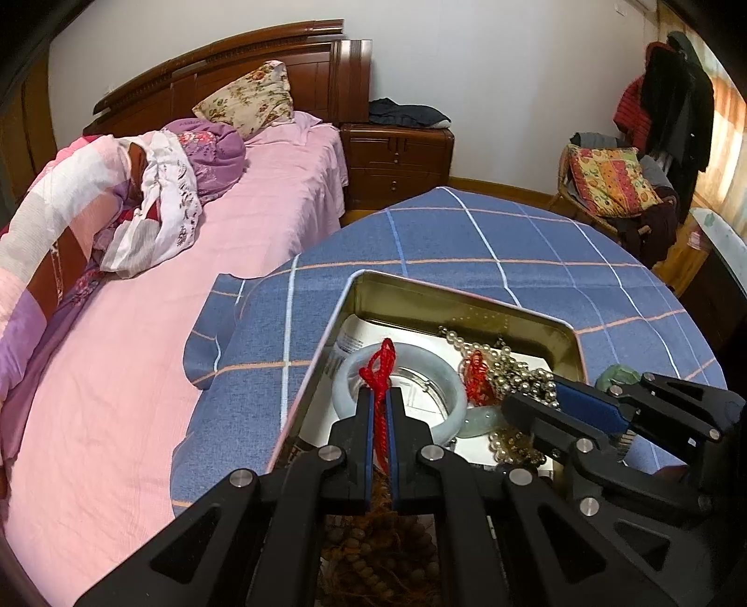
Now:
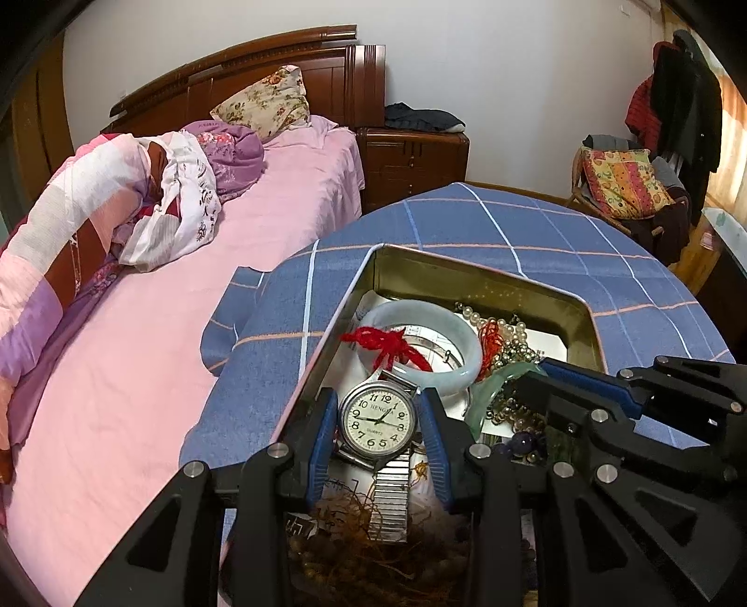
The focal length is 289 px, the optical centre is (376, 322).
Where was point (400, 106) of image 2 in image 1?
[385, 101]
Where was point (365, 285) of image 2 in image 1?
[347, 309]
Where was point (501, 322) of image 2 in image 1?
[485, 348]
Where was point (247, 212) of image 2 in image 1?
[228, 213]
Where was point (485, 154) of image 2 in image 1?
[471, 150]
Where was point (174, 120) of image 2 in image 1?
[159, 116]
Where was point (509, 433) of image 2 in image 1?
[492, 462]
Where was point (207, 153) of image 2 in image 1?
[187, 153]
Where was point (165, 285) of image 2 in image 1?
[147, 293]
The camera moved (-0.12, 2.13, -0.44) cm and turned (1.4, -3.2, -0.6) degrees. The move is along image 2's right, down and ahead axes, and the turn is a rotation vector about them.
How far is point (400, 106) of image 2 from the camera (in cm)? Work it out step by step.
Same point in image 1: (385, 101)
Lens distortion: too large to triangulate
Estimated depth ≈ 125.5 cm
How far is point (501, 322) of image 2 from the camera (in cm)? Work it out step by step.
Same point in image 1: (485, 348)
Lens distortion: too large to triangulate
Estimated depth ≈ 17.8 cm
